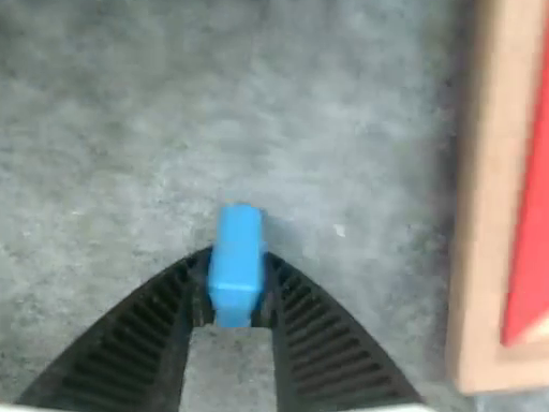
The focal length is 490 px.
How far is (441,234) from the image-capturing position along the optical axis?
0.417 feet

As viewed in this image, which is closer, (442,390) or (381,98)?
(381,98)

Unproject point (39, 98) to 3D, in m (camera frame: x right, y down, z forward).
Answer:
(-0.052, -0.024, 0.104)

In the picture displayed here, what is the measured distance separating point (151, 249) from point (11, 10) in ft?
0.20

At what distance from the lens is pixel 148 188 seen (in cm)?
11.5

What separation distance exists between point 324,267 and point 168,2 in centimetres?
7.4

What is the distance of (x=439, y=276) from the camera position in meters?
0.13

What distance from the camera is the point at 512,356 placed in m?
0.14

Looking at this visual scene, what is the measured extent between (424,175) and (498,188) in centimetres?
1.6

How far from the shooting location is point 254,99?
0.355ft

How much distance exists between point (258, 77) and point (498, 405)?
0.12 meters

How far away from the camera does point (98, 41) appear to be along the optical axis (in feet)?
0.33

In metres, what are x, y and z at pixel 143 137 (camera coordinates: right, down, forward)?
(-0.030, -0.016, 0.110)

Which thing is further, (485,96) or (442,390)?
(442,390)

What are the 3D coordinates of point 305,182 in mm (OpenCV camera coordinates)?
(7, -6, 118)

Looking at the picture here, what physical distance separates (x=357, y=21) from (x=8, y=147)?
8.3 centimetres

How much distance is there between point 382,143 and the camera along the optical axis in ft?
0.38

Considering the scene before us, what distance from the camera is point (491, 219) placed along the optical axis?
0.12m

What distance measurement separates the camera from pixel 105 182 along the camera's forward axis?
11.3 cm

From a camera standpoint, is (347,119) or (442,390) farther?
(442,390)

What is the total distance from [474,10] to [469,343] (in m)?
0.08
